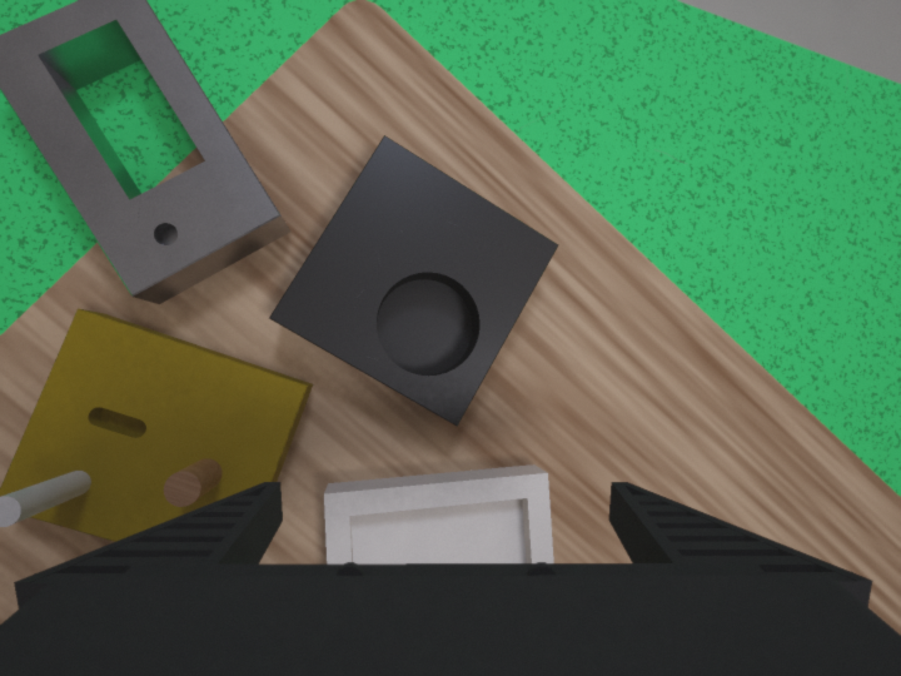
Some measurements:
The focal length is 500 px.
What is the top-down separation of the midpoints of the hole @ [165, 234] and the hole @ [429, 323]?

9.7 cm.

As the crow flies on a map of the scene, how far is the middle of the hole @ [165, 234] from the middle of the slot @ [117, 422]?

6.7 cm.

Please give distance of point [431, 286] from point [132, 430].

12.2 cm.

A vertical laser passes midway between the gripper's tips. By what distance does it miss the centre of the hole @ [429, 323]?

5.4 cm.

